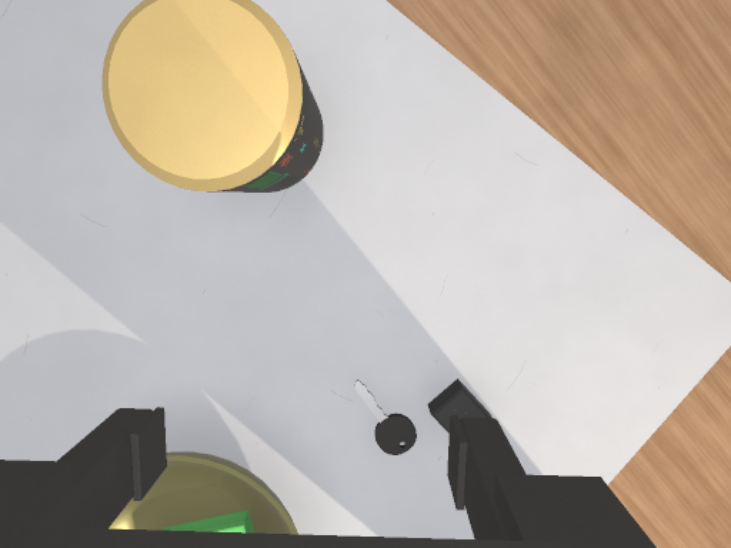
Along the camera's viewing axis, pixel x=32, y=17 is 0.274 m out.
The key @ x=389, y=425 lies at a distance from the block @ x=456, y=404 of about 0.045 m.
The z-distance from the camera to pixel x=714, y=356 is 0.311 m.
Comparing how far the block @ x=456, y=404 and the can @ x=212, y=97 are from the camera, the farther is the block.
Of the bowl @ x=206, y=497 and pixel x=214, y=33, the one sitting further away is the bowl @ x=206, y=497.
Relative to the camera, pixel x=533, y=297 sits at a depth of 0.303 m.
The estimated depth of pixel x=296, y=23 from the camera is 0.277 m.
